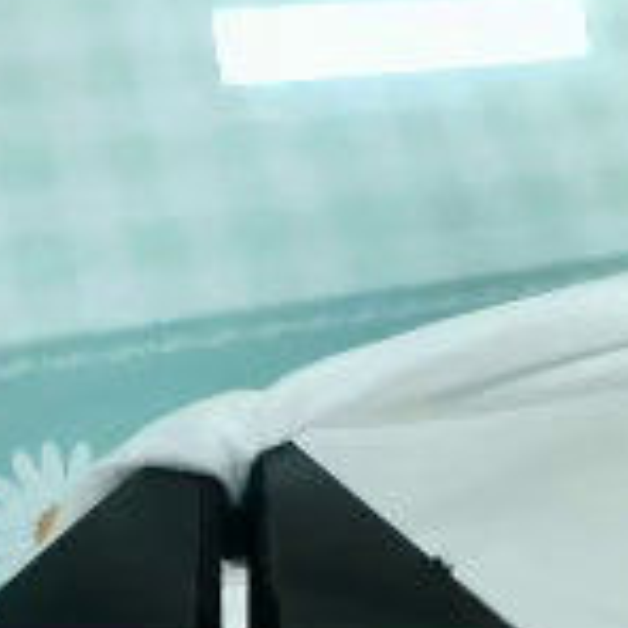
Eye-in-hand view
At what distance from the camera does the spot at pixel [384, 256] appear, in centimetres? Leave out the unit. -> 73.4
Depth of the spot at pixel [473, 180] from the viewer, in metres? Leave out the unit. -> 0.782
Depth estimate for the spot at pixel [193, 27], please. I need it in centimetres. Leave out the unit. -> 79.1
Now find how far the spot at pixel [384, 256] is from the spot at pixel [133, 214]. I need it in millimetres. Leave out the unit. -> 180
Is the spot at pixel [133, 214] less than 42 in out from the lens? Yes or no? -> Yes
